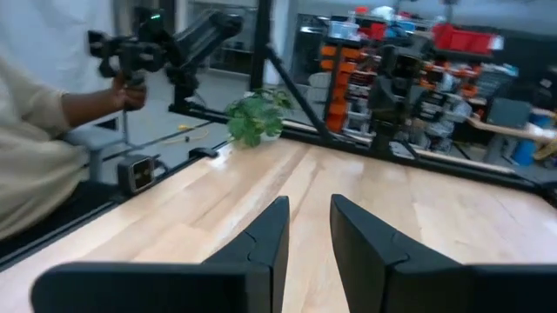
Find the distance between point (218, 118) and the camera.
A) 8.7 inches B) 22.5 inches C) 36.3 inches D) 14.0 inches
C
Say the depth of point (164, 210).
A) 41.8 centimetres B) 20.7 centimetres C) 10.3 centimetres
A
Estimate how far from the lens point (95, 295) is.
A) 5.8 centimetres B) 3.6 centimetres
B
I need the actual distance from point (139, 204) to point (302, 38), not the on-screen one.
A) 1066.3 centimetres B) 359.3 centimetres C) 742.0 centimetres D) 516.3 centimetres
D
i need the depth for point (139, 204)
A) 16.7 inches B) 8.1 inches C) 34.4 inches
A
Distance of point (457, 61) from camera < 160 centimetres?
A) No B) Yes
A
